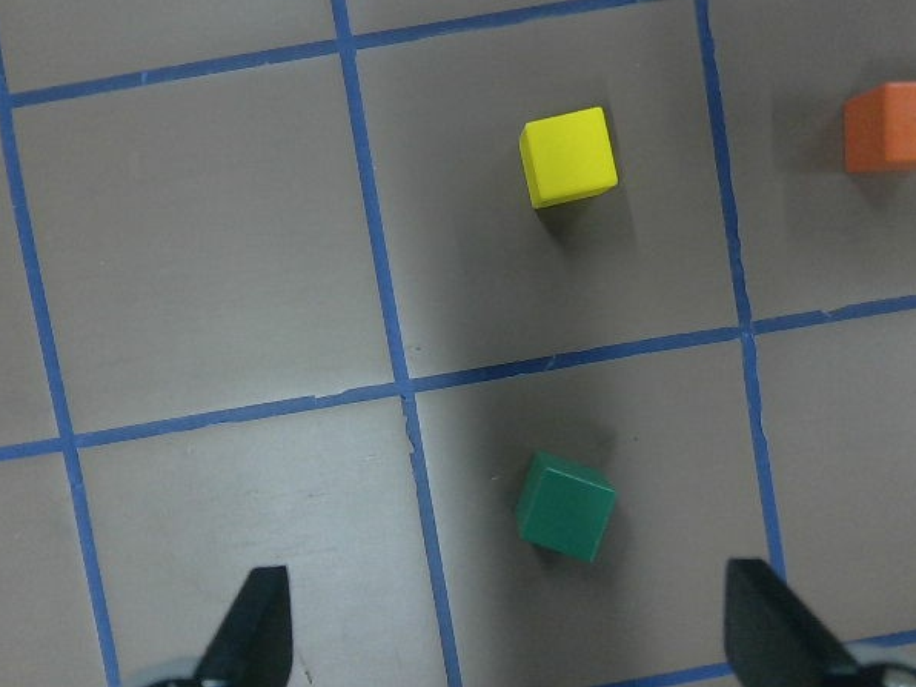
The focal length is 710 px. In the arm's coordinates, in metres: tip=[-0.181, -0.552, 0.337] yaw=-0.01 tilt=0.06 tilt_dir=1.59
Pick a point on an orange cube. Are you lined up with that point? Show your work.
Orange cube: at (892, 119)
Where the gripper would land: (466, 384)
Error right in the image ≈ 0.266 m
Error up in the image ≈ 0.171 m
Image right, in the arm's axes = (cos(yaw), sin(yaw)) = (cos(-0.01), sin(-0.01)) = (1.000, -0.010)
Image up, in the arm's axes = (-sin(yaw), cos(yaw)) = (0.010, 1.000)
Move = error right × image right + error up × image up = 0.266 × (1.000, -0.010) + 0.171 × (0.010, 1.000) = (0.268, 0.168) m
Goal = tip + move = (-0.181, -0.552) + (0.268, 0.168) = (0.087, -0.384) m
Distance to move = √(0.268² + 0.168²) = 0.316 m
Lined up (within 0.02 m)? 0.316 ≥ 0.02, so no
